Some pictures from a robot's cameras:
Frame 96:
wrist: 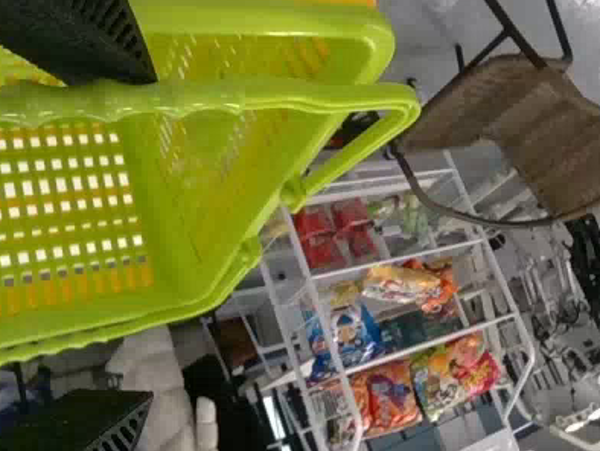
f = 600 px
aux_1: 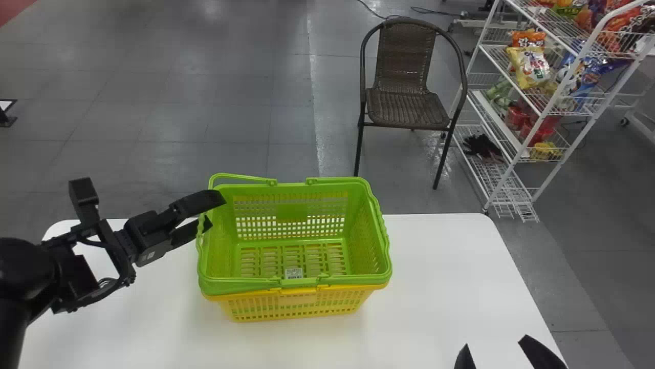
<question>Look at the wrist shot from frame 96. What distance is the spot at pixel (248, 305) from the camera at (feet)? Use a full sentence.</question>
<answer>The z-distance from the camera to the spot at pixel (248, 305) is 13.5 ft.</answer>
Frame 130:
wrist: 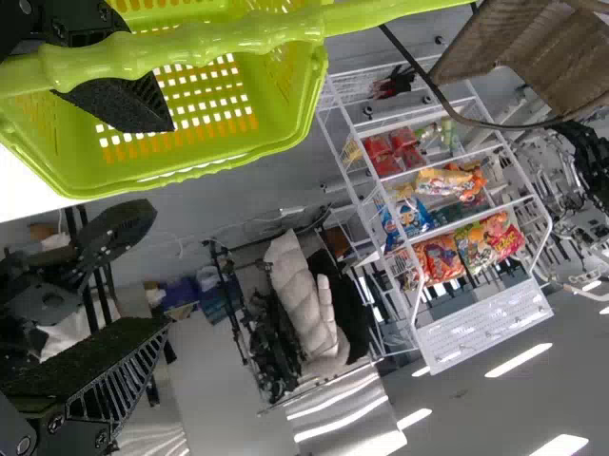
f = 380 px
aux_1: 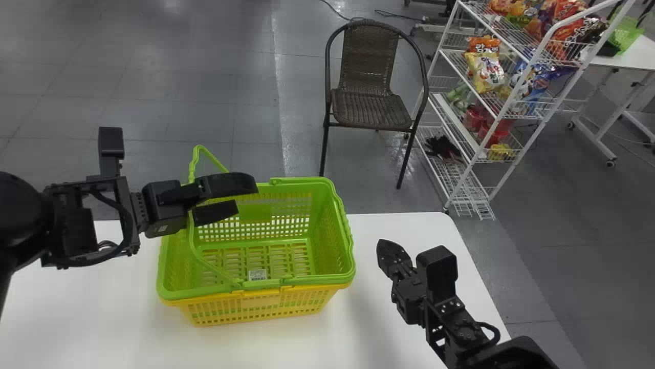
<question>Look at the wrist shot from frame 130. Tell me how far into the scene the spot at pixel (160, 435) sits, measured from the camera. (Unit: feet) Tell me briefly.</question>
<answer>The depth of the spot at pixel (160, 435) is 10.8 ft.</answer>
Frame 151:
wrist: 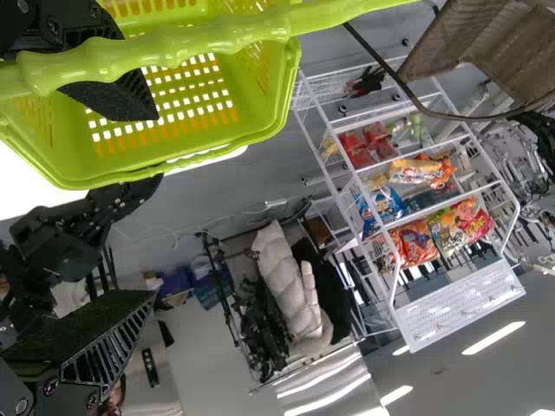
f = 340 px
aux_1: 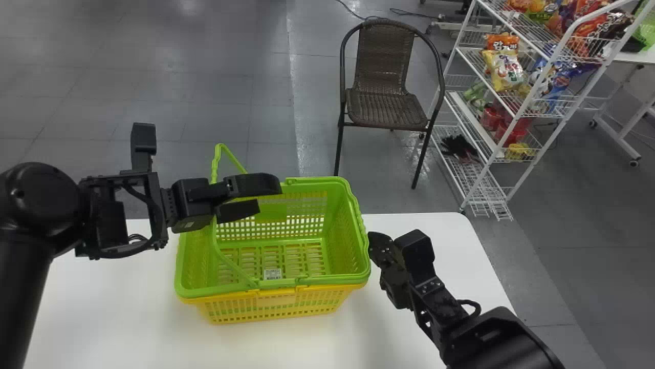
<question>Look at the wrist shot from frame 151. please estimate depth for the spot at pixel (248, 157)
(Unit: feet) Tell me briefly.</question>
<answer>The spot at pixel (248, 157) sits 8.2 ft from the camera.</answer>
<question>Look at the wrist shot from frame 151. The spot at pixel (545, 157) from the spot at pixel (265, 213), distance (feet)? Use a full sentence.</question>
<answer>Going straight from the spot at pixel (545, 157) to the spot at pixel (265, 213) covers 9.3 ft.</answer>
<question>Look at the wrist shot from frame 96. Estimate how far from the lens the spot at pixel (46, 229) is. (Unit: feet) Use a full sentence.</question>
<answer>From the lens, the spot at pixel (46, 229) is about 1.6 ft away.</answer>
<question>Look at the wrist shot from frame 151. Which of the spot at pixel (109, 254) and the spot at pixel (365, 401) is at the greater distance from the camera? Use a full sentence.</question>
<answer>Between the spot at pixel (109, 254) and the spot at pixel (365, 401), the greater distance from the camera belongs to the spot at pixel (365, 401).</answer>
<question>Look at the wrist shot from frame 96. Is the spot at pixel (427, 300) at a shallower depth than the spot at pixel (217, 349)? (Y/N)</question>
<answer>Y</answer>
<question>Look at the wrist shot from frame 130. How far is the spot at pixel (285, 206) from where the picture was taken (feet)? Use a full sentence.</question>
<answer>The photo places the spot at pixel (285, 206) at a depth of 10.9 ft.</answer>
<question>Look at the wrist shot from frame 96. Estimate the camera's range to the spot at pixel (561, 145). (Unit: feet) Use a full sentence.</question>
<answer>The camera sees the spot at pixel (561, 145) at a depth of 5.5 ft.</answer>
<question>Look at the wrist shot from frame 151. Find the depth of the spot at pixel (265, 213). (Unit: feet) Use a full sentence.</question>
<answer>Measured from the camera, the spot at pixel (265, 213) is 11.8 ft away.</answer>
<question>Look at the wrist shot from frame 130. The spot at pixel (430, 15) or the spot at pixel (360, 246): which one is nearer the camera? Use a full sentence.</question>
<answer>Between the spot at pixel (430, 15) and the spot at pixel (360, 246), the one closer to the camera is the spot at pixel (430, 15).</answer>
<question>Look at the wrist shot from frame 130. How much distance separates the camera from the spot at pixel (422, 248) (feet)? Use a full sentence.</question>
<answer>Along the camera's viewing axis, the spot at pixel (422, 248) is 5.5 ft out.</answer>
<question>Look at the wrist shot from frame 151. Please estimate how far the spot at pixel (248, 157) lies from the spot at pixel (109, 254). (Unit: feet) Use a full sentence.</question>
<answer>The spot at pixel (248, 157) and the spot at pixel (109, 254) sit about 4.8 ft from each other.</answer>
